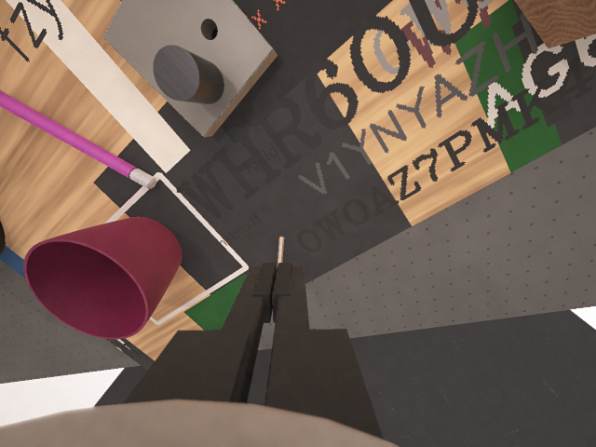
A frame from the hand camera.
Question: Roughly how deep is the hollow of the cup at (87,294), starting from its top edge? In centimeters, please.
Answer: 5

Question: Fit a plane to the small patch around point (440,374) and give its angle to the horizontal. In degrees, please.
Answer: 90

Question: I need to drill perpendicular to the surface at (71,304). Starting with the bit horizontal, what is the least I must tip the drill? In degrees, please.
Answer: 8

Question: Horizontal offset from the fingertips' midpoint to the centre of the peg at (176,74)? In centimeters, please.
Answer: 10

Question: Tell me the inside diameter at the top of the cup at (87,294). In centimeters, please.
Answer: 7

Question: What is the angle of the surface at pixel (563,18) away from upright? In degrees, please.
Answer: 0

